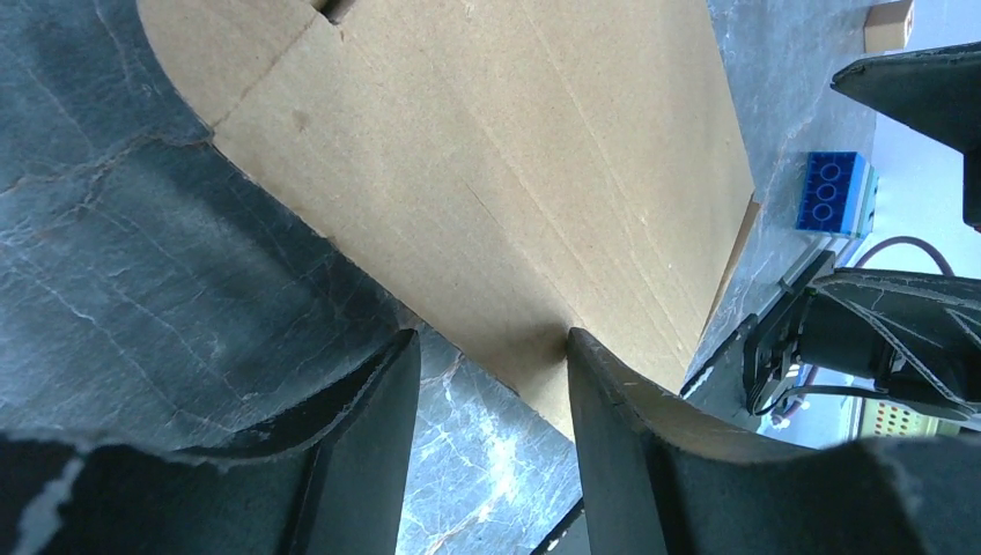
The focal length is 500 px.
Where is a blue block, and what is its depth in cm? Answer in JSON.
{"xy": [835, 213], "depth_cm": 39.6}
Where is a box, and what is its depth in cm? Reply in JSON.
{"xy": [884, 29], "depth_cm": 44.7}
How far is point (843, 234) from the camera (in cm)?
39.7
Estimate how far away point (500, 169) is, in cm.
12.0
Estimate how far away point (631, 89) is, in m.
0.158
